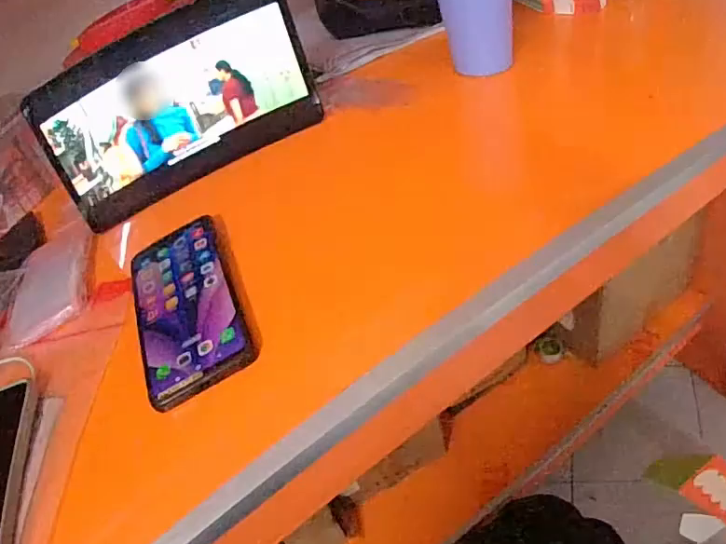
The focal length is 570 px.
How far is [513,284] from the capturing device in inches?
13.40

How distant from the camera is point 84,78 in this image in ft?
1.485

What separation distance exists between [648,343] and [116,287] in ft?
3.174

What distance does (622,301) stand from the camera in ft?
3.275

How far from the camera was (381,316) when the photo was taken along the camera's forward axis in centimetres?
49.0

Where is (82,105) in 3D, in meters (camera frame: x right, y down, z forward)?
(-0.255, -0.160, 0.460)

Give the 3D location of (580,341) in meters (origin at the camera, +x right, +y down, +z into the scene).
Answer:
(0.411, 0.126, 1.027)

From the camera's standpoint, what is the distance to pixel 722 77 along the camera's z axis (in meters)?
1.027

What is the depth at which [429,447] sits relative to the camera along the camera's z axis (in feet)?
3.140

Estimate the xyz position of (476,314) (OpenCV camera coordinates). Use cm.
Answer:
(6.6, 2.4, 32.9)

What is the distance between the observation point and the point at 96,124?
476mm

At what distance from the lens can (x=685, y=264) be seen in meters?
0.988

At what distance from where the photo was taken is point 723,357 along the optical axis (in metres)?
1.043
